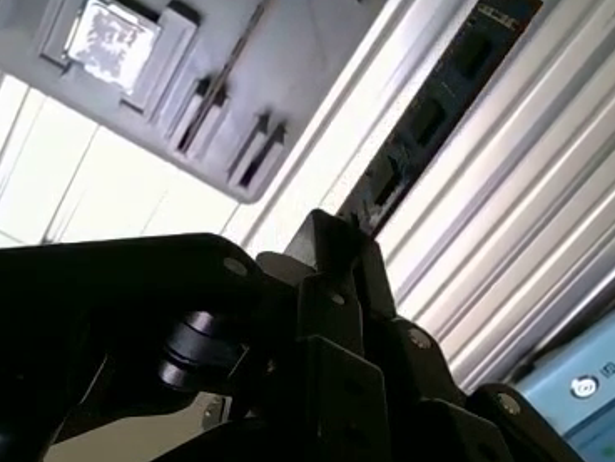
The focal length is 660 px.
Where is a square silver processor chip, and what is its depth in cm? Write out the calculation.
Position in the image: (112, 39)
Edge pixels: (75, 25), (145, 60)
Apparent size = sqrt((145 - 75)**2 + (60 - 25)**2) = 78 px
Physical size ~ 3.6 cm
Distance from the camera = focal length * physical size / apparent size = 660 * 3.6 / 78 = 30.5 cm
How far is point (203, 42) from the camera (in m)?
0.33
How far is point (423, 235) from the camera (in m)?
0.39
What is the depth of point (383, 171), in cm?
15.4
